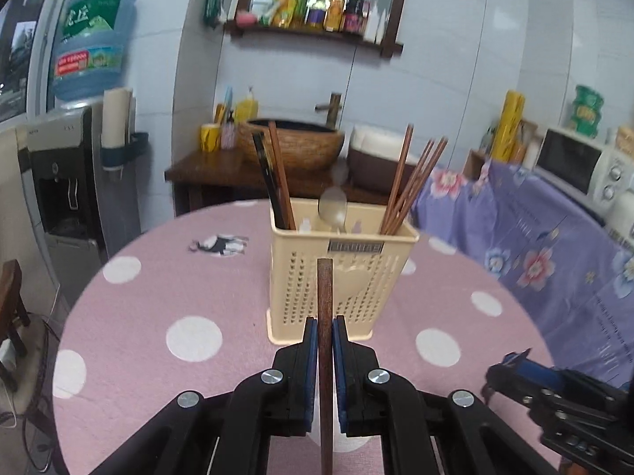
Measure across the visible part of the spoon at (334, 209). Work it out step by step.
Real span ≈ 3.0 cm
Opposite edges: (318, 209), (346, 210)
Apparent span = √((346 - 318)² + (210 - 209)²) = 28 px
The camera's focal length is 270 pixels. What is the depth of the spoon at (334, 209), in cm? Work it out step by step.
Depth = focal length · real span / apparent span = 270 · 3.0 / 28 = 28.9 cm
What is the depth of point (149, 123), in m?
0.696
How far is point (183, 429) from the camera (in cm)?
4.9
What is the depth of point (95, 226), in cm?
61.5
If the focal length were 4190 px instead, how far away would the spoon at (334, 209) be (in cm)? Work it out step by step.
Depth = focal length · real span / apparent span = 4190 · 3.0 / 28 = 448.9 cm
